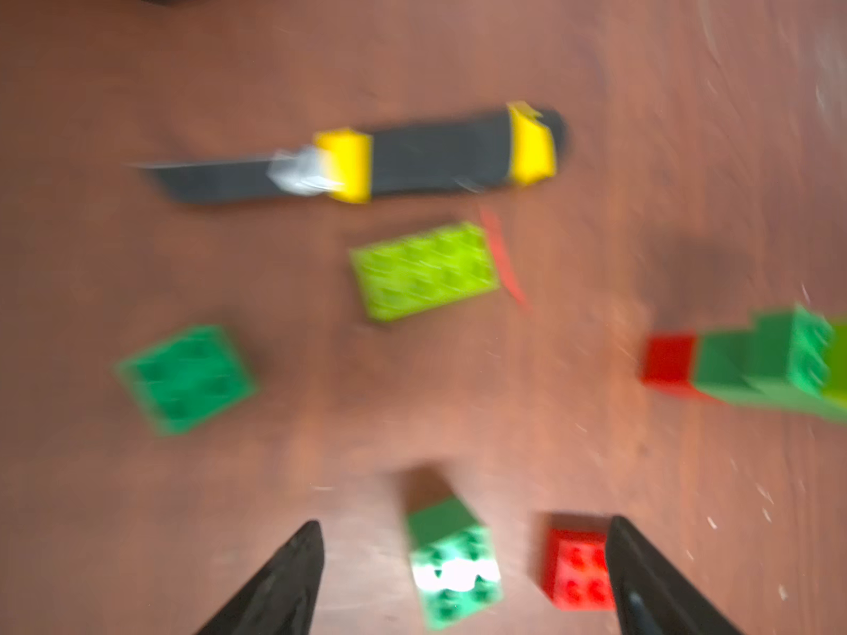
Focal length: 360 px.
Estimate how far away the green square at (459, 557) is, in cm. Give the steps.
Real size ~ 3.5 cm
Edges: (412, 572), (493, 548)
Size in the image = sqrt((493 - 412)**2 + (572 - 548)**2) = 84 px
Depth = focal length * real size / size in the image = 360 * 3.5 / 84 = 15.0 cm
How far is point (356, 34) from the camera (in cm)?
19.2
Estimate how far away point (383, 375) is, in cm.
18.5
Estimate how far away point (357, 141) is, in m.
0.173
